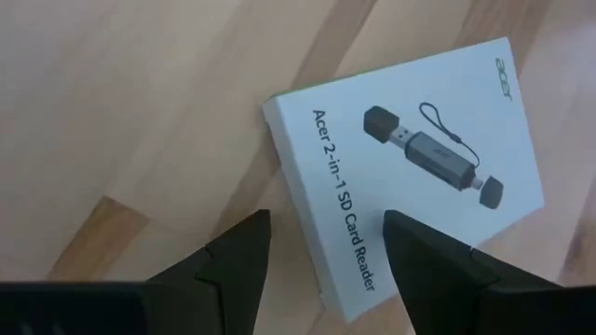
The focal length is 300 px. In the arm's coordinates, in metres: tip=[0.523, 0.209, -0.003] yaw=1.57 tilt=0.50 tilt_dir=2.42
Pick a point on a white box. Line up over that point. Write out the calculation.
White box: pixel (358, 171)
Spot straight below the gripper: (328, 219)
Gap right in the image: about 0.006 m
Gap up in the image: about 0.018 m
Image right, in the arm's axes = (cos(yaw), sin(yaw)) = (cos(1.57), sin(1.57)) = (0.001, 1.000)
Image up, in the arm's axes = (-sin(yaw), cos(yaw)) = (-1.000, 0.001)
Move = gap right * image right + gap up * image up = 0.006 * (0.001, 1.000) + 0.018 * (-1.000, 0.001) = (-0.018, 0.006) m
Goal = tip + move = (0.523, 0.209) + (-0.018, 0.006) = (0.505, 0.215) m
Length of the move = sqrt((-0.018)^2 + 0.006^2) = 0.019 m
Lined up to begin with (within 0.02 m)? 0.019 < 0.02, so yes
